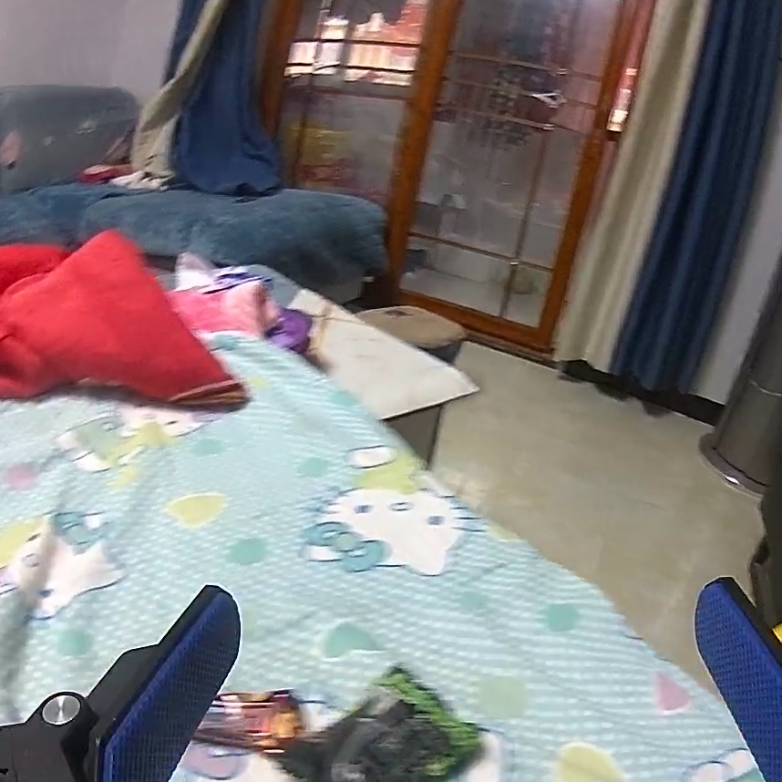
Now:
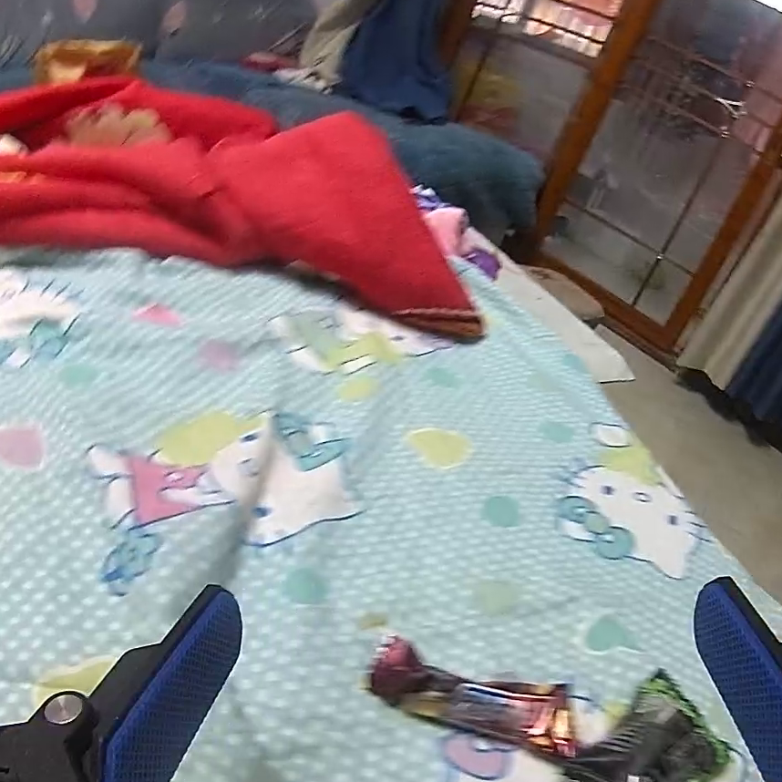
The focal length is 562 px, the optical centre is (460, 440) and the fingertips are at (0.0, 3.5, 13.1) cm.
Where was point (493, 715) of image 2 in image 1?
[214, 723]
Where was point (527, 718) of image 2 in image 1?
[245, 723]
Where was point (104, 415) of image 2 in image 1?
out of view
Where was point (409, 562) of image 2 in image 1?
[159, 611]
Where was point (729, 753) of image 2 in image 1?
[479, 734]
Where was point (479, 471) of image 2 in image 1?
[231, 521]
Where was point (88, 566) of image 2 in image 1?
out of view
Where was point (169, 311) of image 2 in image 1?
out of view
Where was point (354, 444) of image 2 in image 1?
[117, 524]
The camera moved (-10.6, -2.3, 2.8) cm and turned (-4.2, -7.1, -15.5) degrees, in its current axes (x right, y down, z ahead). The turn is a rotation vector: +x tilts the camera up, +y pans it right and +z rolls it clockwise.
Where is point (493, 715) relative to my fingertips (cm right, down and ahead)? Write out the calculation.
Match in image 1: (214, 723)
Lens distortion: too large to triangulate
Depth ≈ 17.2 cm
Right of the camera ≈ 1.1 cm
Down from the camera ≈ 9.2 cm
From the fingertips = (right, down, depth) - fingertips = (1.1, 9.2, 17.2) - (0.0, 3.5, 13.1) = (1.1, 5.7, 4.1) cm
Between the fingers? no
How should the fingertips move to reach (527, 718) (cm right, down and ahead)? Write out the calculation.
Match in image 1: (245, 723)
Lens distortion: too large to triangulate
Depth ≈ 17.4 cm
Right of the camera ≈ 2.3 cm
Down from the camera ≈ 9.5 cm
From the fingertips = (right, down, depth) - fingertips = (2.3, 9.5, 17.4) - (0.0, 3.5, 13.1) = (2.3, 6.0, 4.3) cm
Between the fingers? no
